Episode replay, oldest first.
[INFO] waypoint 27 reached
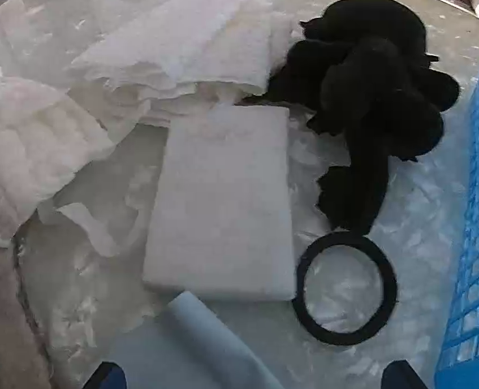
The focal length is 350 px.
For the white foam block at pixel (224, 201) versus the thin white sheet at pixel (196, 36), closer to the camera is the white foam block.
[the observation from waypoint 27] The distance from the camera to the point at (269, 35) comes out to 211 mm.
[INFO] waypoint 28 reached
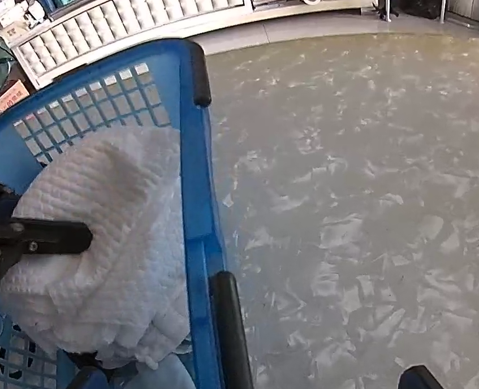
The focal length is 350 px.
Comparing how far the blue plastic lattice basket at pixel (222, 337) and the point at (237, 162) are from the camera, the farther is the point at (237, 162).
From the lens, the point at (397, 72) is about 361 mm away.
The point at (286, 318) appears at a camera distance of 208 mm.
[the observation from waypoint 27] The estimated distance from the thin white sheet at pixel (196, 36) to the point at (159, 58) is 29 mm.
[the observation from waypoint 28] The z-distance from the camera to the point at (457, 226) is 224 mm.
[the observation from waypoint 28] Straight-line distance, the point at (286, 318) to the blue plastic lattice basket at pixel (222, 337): 141 mm.
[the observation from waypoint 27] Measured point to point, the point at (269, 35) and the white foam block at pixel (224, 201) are 119 mm apart.
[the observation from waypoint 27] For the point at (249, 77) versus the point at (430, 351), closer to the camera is the point at (430, 351).
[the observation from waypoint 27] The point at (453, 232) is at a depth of 175 mm.
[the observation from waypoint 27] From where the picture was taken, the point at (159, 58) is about 192 mm away.
